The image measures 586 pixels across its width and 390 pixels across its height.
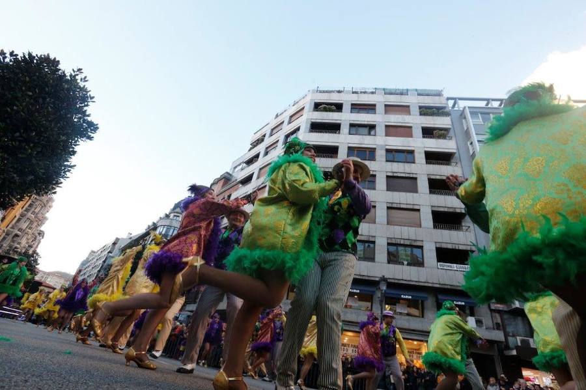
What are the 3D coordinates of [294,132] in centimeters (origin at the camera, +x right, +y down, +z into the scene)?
(16, -632, 3006)

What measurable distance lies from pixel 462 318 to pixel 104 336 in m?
6.45

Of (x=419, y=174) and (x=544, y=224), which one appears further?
(x=419, y=174)

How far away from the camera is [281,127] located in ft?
109

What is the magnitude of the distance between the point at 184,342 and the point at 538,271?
11.7 meters

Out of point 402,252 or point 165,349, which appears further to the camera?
point 402,252

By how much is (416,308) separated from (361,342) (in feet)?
50.6

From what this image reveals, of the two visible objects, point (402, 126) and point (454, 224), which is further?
point (402, 126)

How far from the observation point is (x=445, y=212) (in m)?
22.1

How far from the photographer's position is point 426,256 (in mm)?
20250

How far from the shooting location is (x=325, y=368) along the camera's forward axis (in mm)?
2400

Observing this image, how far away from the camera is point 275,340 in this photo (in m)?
8.66

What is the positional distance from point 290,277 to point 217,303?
7.94 feet

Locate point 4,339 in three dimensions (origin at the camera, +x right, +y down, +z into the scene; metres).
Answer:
(-2.49, 1.25, 2.56)

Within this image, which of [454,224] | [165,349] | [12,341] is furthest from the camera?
[454,224]

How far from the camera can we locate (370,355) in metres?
5.80

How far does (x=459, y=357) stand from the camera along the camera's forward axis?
14.5 feet

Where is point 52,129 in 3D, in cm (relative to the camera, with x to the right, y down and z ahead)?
(-846, -229, 1045)

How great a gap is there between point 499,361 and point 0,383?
2311cm

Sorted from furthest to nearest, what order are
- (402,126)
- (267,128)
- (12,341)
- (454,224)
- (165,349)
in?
(267,128) → (402,126) → (454,224) → (165,349) → (12,341)

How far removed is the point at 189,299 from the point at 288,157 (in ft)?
96.5

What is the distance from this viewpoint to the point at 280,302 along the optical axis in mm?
2238

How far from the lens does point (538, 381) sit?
65.2 ft
